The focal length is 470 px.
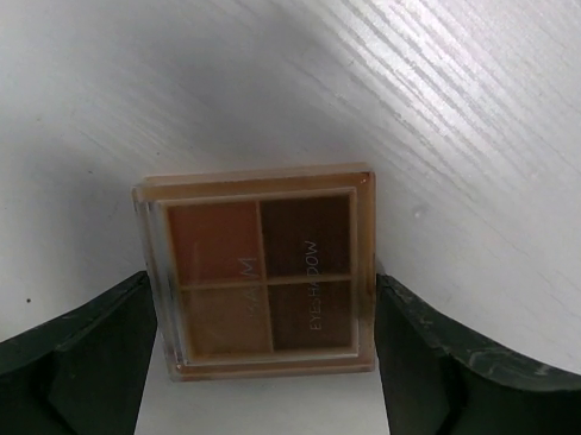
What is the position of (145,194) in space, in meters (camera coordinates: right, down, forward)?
(-0.041, -0.007, 0.133)

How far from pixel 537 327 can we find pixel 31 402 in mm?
150

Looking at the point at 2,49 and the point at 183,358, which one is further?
the point at 183,358

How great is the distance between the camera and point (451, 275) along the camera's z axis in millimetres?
149

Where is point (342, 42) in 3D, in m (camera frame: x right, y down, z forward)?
(0.014, -0.046, 0.124)

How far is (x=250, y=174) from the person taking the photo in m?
0.135

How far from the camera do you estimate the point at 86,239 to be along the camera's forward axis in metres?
0.144

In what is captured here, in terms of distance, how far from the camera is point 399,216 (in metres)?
0.142

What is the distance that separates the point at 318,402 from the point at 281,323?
42mm

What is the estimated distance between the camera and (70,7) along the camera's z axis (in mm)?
121

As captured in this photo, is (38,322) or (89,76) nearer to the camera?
(89,76)

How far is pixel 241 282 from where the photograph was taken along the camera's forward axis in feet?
0.460

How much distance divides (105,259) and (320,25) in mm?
95

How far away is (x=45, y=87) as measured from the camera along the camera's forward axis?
128mm

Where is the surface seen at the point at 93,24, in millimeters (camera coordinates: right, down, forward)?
(-52, -51, 122)

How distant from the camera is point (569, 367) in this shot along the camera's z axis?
162 millimetres

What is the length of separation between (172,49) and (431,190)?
0.083 metres

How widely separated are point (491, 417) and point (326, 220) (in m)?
0.077

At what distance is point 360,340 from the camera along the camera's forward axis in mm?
149

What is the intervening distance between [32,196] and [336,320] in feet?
0.328

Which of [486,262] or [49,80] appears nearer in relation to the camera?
[49,80]
